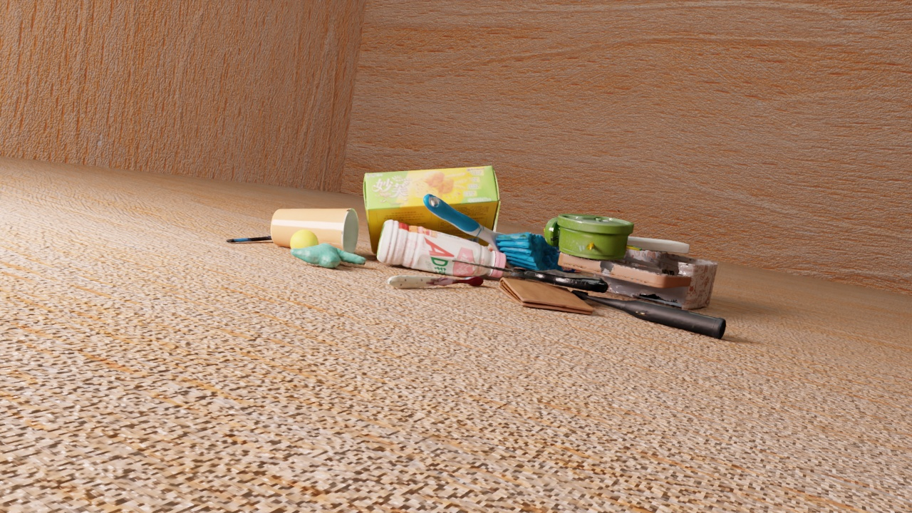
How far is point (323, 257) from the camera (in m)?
0.905
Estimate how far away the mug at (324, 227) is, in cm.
102.9
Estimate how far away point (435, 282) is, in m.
0.872
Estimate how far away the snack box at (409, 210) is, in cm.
108.1
